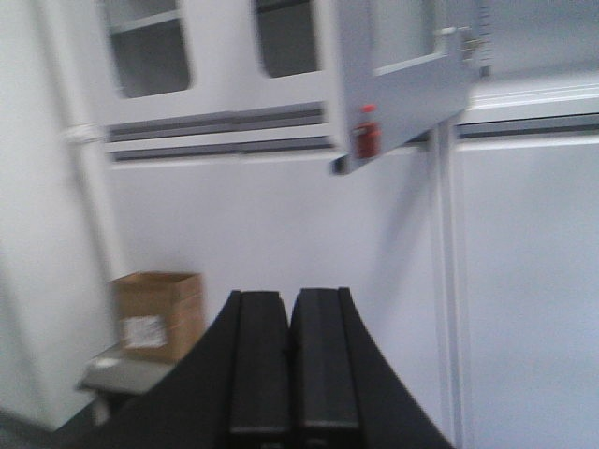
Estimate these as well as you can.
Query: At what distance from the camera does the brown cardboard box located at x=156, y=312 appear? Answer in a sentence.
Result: From the viewpoint of this photo, the brown cardboard box located at x=156, y=312 is 1.21 metres away.
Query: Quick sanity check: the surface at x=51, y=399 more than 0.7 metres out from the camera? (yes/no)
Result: yes
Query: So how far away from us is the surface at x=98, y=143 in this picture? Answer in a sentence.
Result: The camera is separated from the surface at x=98, y=143 by 1.35 metres.
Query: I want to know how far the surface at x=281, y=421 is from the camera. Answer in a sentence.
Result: From the look of it, the surface at x=281, y=421 is 0.07 metres from the camera.
